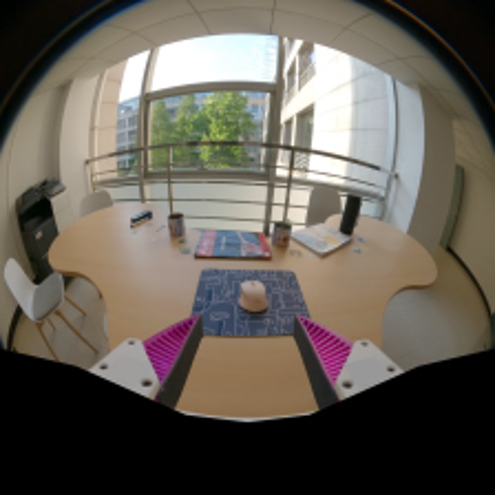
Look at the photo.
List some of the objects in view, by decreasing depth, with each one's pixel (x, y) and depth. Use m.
1. white chair: [323, 202], 1.619 m
2. white chair: [98, 199], 1.334 m
3. black cylindrical speaker: [352, 206], 0.866 m
4. open magazine: [321, 239], 0.836 m
5. pen cup: [175, 222], 0.770 m
6. red and blue book: [213, 244], 0.757 m
7. pen cup: [281, 235], 0.742 m
8. blue patterned mouse pad: [217, 290], 0.537 m
9. beige computer mouse: [253, 295], 0.480 m

